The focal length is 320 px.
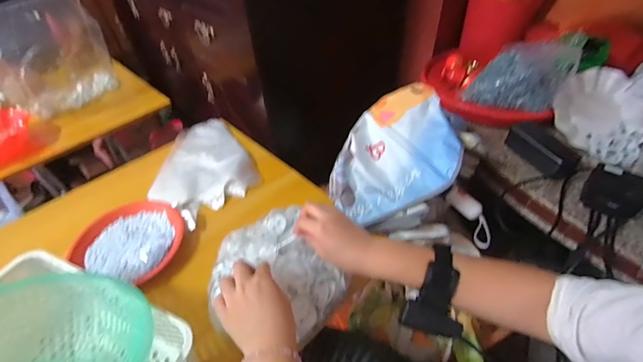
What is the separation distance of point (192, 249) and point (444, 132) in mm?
498

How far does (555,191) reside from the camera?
60.7cm

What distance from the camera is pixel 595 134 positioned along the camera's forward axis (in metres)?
0.695

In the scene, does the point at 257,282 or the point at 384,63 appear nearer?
the point at 257,282

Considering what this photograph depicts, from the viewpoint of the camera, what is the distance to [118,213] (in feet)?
2.173

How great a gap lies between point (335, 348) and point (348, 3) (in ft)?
3.011

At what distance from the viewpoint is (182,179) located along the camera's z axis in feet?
2.340

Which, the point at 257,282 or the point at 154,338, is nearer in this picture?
the point at 257,282

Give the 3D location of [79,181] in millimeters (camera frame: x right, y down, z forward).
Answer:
(-1024, 3, 1364)

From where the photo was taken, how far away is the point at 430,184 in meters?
0.534

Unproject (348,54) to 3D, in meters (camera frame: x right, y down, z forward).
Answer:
(0.092, -0.423, 1.079)

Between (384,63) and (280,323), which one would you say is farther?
(384,63)

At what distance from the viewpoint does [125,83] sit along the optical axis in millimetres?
1154

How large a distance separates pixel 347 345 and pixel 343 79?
0.859 meters

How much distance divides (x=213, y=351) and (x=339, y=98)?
927 millimetres

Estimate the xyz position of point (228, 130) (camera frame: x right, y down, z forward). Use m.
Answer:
(-0.247, -0.133, 0.852)

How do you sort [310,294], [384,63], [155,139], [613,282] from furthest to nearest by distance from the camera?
1. [155,139]
2. [384,63]
3. [310,294]
4. [613,282]

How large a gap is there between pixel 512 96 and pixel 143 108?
1128 mm

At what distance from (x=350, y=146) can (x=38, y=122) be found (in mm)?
1020

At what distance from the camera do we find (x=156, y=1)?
1.077 m

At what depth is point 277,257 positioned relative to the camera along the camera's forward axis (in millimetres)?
474

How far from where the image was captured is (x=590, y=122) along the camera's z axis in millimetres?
719

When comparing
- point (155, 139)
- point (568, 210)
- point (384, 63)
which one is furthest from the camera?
point (155, 139)
